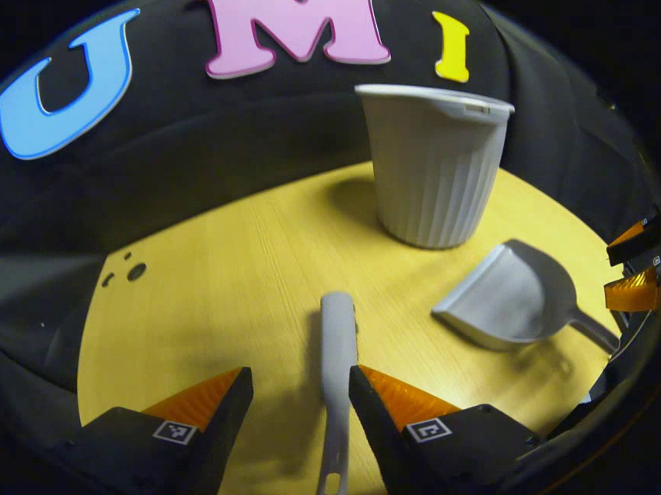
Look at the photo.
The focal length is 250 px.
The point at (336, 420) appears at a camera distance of 13.4 centimeters.
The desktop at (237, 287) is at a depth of 32.6 centimeters.
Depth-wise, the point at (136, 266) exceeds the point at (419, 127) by 15.7 centimeters.
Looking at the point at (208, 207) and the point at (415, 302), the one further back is the point at (208, 207).
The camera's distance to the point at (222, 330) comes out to 27.3 centimeters.
